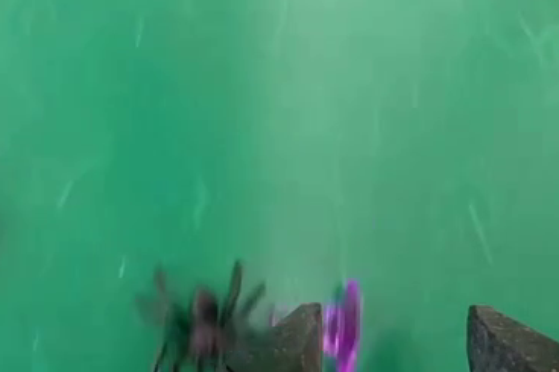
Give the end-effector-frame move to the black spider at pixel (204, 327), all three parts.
1.8 in left, 0.1 in down, 0.2 in forward
